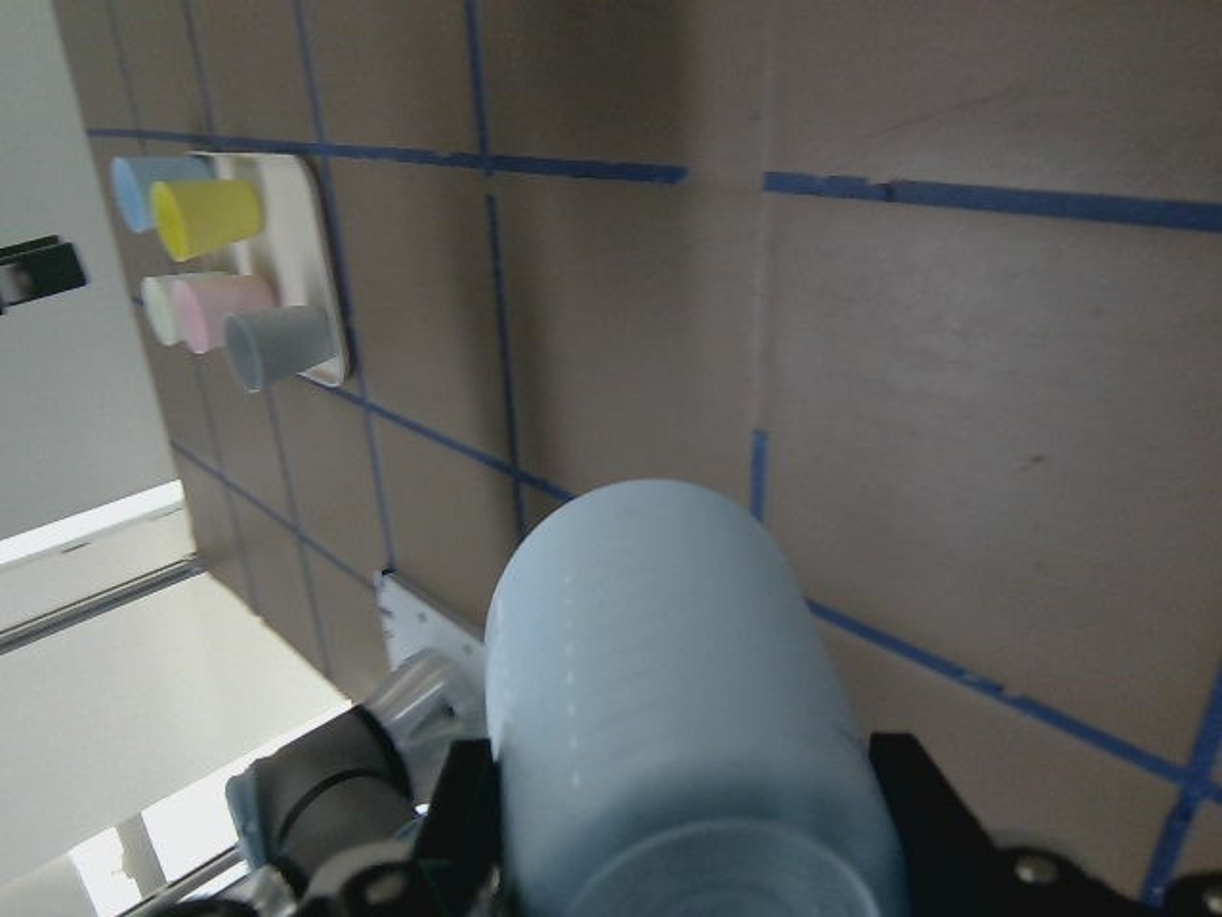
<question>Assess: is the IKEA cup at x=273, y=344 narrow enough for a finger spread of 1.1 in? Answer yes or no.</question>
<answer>no</answer>
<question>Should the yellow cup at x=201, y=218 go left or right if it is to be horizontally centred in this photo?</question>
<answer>right</answer>
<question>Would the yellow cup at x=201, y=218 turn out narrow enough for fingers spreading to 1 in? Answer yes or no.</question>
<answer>no</answer>
